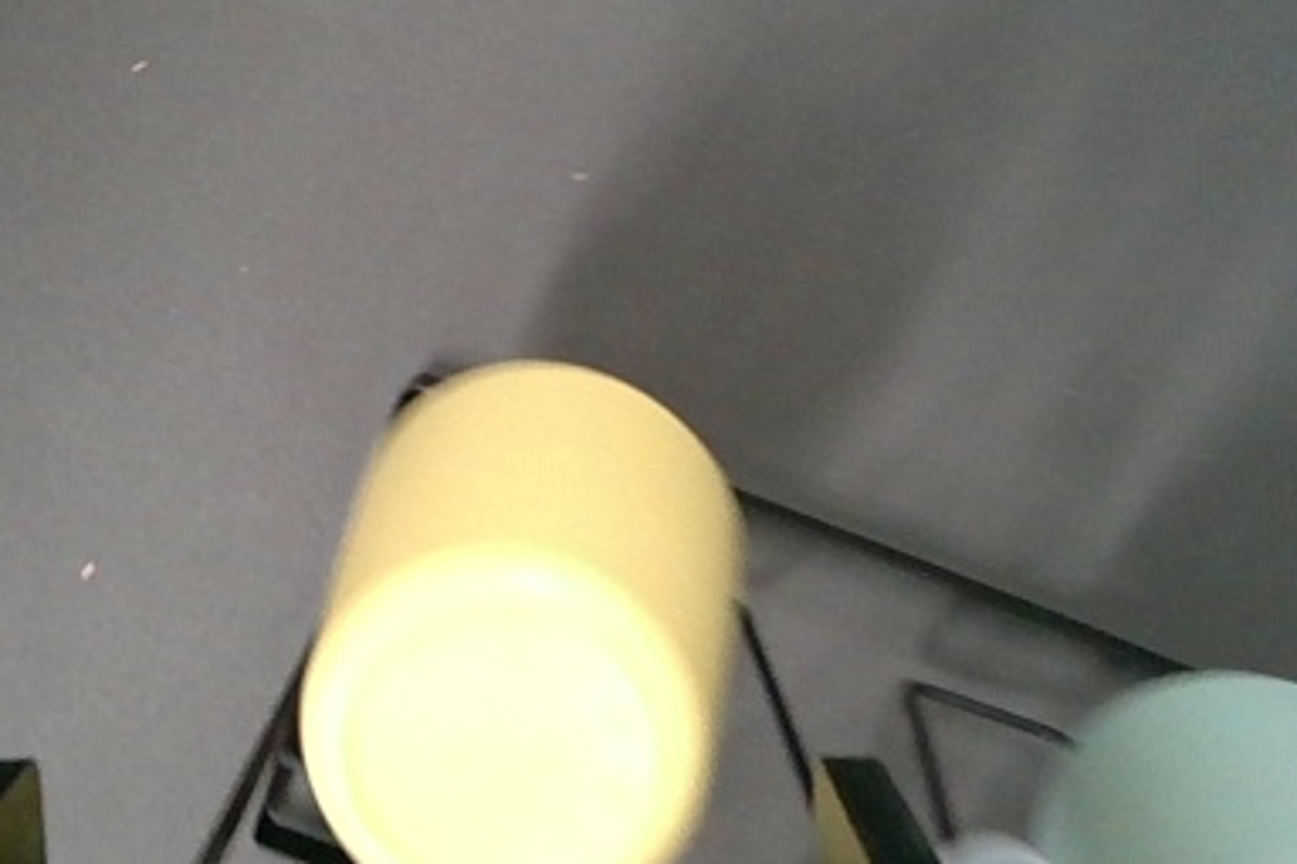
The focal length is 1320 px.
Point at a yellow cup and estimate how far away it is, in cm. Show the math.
Pixel: (516, 692)
Edge pixels: (329, 600), (724, 698)
Size in pixels = √((724 − 329)² + (698 − 600)²) = 407 px
Actual size ≈ 5.8 cm
Distance from the camera = focal length × actual size ÷ size in pixels = 1320 × 5.8 ÷ 407 = 18.8 cm
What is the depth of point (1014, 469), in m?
0.33
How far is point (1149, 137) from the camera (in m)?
0.31
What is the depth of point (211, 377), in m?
0.34
